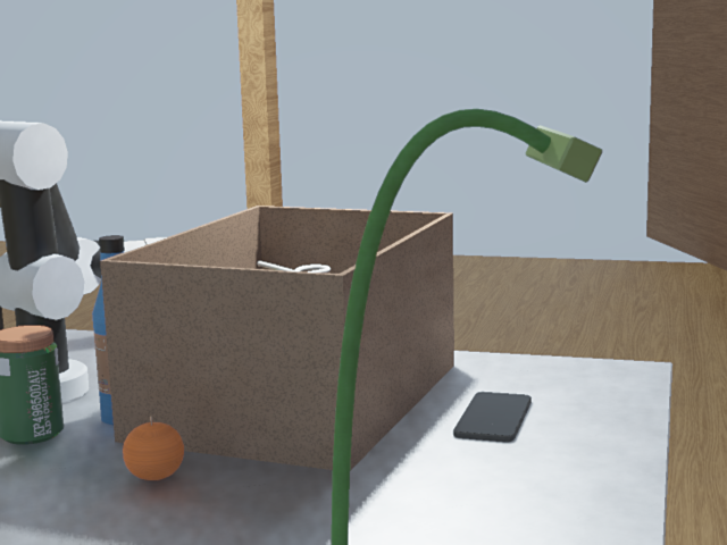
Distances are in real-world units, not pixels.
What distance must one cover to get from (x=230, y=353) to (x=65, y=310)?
32.7cm

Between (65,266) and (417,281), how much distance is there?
45.8 cm

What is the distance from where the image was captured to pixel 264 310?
1.197 meters

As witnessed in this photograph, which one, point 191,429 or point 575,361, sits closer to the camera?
point 191,429

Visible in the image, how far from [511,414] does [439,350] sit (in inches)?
7.22

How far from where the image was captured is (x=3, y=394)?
4.245 feet

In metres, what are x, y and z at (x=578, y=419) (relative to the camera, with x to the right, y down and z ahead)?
(0.262, 0.179, 1.342)

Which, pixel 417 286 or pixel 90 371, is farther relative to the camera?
pixel 90 371

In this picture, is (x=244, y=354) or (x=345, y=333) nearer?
(x=345, y=333)

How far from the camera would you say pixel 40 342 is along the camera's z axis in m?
1.293

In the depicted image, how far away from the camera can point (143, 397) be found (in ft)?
4.202

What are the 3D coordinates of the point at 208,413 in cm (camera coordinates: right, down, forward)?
(-17.6, 16.1, 125.3)

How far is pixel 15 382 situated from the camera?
1.286 metres

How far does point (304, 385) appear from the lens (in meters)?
1.199

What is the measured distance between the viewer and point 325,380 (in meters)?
1.189

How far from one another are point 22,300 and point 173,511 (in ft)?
1.443

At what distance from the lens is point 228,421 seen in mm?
1245
